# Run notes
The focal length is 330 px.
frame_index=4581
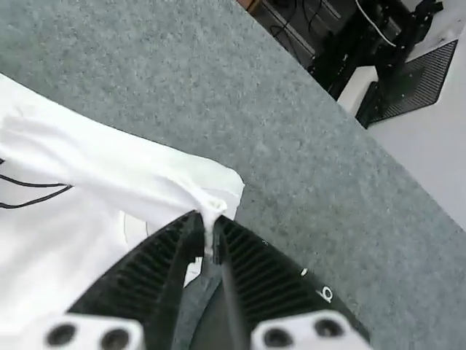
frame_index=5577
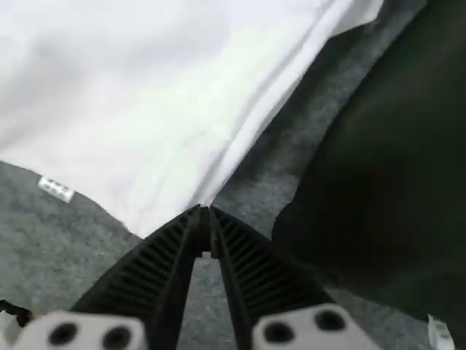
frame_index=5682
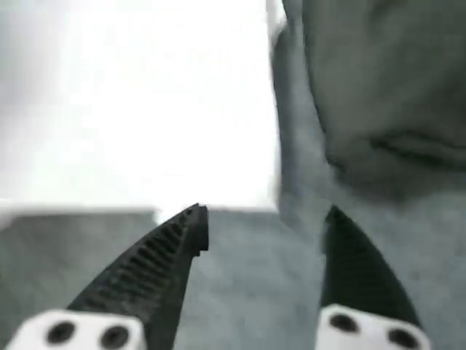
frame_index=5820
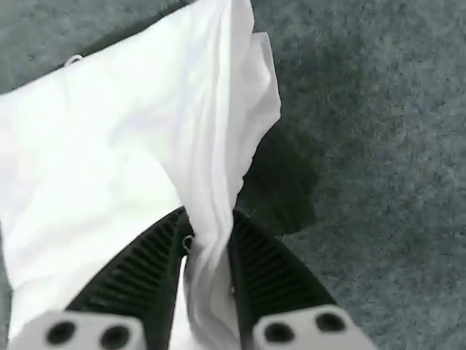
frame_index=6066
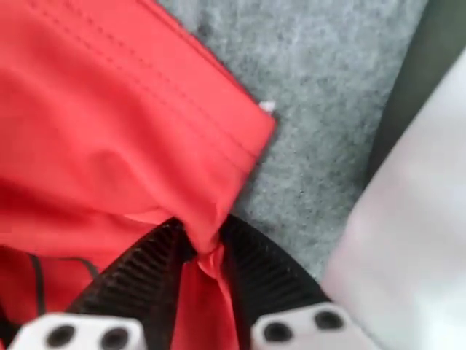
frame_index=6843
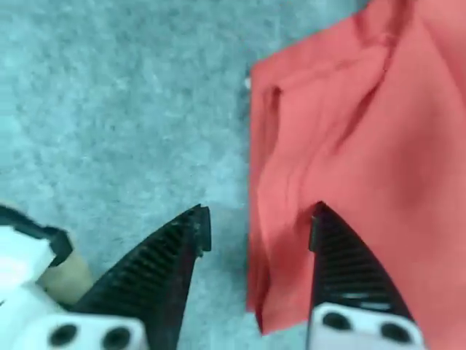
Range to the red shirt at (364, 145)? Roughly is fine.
11 cm
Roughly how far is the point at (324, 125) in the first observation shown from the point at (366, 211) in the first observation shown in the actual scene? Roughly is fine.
11 cm
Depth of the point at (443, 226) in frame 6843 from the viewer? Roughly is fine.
12 cm
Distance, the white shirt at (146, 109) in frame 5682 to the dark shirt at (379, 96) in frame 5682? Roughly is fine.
13 cm
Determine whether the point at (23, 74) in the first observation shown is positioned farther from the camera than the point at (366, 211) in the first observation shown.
no
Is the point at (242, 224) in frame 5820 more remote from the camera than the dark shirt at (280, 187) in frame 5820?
no
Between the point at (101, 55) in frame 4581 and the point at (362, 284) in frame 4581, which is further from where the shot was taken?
the point at (362, 284) in frame 4581
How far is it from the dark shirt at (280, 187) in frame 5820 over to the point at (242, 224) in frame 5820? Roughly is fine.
10 cm
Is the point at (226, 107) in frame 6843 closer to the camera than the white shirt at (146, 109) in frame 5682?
yes
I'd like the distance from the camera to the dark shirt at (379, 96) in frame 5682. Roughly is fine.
16 cm
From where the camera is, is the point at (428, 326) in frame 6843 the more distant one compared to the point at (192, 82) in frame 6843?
yes
